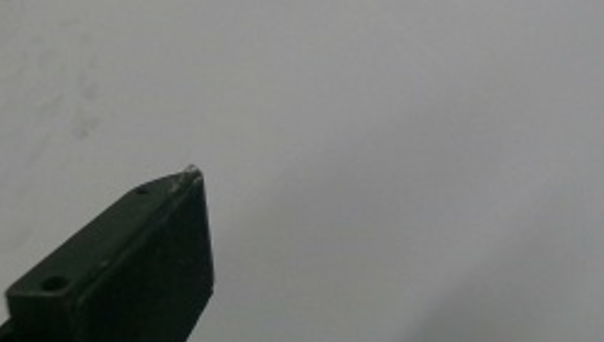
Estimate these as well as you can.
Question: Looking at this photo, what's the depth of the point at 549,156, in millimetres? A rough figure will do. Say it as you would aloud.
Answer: One hundred sixty-three millimetres.

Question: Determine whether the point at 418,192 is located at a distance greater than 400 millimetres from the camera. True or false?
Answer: False.

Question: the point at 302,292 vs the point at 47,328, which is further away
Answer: The point at 302,292.

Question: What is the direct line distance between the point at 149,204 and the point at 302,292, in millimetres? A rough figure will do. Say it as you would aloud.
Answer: Ninety-one millimetres.

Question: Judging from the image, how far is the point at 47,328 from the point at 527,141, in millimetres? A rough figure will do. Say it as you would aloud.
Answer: One hundred fifty millimetres.

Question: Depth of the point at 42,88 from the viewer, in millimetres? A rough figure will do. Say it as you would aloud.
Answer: Two hundred eighty-three millimetres.

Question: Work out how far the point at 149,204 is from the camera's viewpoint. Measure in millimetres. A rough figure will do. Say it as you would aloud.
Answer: Eighty-seven millimetres.

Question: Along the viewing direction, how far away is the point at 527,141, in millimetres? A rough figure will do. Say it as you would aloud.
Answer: One hundred sixty-nine millimetres.

